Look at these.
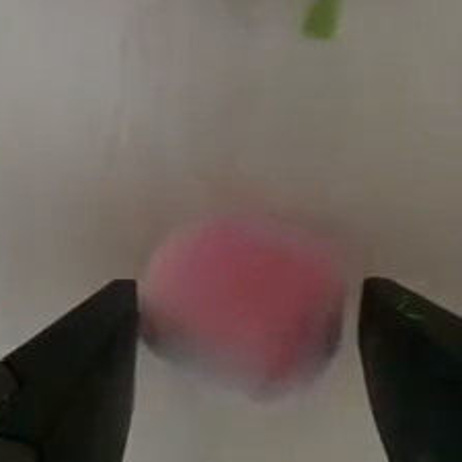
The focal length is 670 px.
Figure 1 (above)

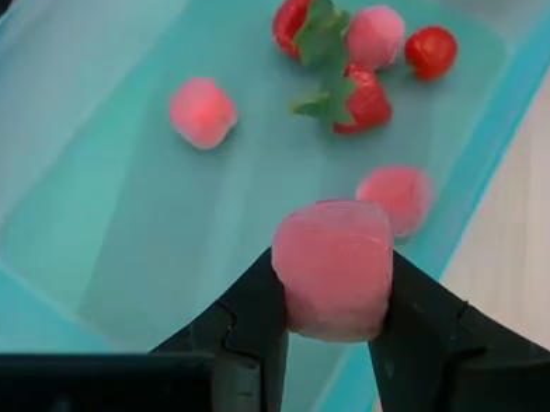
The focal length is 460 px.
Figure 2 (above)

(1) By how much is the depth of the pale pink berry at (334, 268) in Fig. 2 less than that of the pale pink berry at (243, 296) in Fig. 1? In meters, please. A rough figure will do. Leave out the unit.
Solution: 0.02
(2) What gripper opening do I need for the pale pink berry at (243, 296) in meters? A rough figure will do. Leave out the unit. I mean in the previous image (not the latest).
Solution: 0.03
